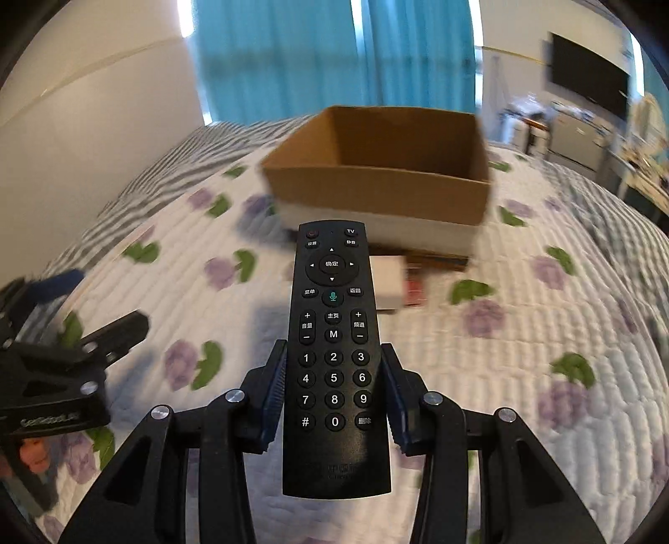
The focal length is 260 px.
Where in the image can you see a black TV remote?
(333, 335)

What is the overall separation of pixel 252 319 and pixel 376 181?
0.167 meters

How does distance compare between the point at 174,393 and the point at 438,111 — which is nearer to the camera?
the point at 174,393

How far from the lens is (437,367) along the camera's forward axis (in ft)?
0.607

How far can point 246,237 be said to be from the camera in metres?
0.309

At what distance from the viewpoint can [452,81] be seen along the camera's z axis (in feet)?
4.591

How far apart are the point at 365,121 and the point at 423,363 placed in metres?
0.321

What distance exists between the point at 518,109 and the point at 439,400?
191.0 centimetres

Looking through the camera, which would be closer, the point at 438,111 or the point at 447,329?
the point at 447,329

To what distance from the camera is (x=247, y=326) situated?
0.231 meters

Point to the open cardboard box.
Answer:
[376, 168]

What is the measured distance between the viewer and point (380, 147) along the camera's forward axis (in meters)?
0.343

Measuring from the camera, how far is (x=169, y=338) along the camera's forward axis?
0.194m

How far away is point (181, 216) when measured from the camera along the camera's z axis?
0.872 ft

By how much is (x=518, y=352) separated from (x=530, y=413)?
2.17 inches

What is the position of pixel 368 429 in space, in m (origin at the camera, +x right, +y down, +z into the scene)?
(0.013, 0.057, 0.087)

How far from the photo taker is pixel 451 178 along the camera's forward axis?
17.2 centimetres

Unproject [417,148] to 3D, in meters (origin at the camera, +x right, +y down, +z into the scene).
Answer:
(0.121, -0.191, 0.323)

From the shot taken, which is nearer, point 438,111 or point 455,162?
point 438,111
